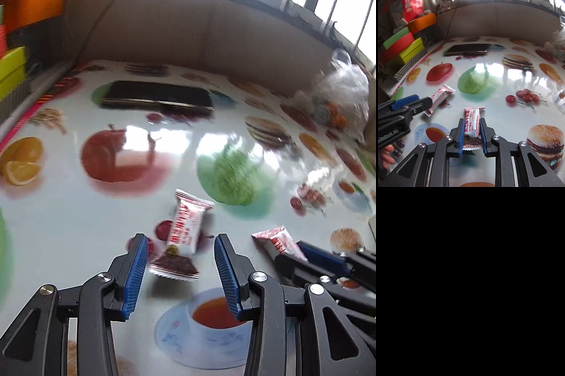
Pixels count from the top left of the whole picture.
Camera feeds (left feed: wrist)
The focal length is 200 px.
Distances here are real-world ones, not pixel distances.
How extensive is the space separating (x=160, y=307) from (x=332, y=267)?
135 millimetres

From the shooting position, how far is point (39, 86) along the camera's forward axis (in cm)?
26.3

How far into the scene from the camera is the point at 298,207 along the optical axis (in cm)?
20.0

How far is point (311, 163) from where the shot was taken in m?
0.26

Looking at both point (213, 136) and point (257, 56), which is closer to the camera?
point (213, 136)

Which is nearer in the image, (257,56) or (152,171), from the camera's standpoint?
(152,171)

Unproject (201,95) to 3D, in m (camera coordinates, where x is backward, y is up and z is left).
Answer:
(-0.288, 0.146, -0.022)

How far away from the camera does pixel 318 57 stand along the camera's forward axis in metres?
0.37

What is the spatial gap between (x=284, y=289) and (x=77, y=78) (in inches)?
16.17

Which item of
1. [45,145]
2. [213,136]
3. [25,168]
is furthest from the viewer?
[213,136]

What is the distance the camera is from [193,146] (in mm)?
220

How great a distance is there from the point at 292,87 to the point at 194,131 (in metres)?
0.41

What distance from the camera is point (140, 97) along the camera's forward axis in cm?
25.6

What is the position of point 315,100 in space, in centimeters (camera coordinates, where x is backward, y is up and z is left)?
(-36.8, 20.8, -30.8)

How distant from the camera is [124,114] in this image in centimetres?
23.4

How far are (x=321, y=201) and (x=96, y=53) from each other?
52.0 cm

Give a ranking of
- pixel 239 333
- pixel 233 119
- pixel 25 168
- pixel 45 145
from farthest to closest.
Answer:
pixel 233 119, pixel 45 145, pixel 25 168, pixel 239 333

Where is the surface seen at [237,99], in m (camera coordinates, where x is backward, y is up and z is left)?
(-0.332, 0.162, -0.093)

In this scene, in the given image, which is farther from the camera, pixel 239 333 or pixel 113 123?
pixel 113 123

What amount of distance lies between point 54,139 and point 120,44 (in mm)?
312

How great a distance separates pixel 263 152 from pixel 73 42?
0.46 meters

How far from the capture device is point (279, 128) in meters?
0.30

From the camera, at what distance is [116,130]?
0.696ft
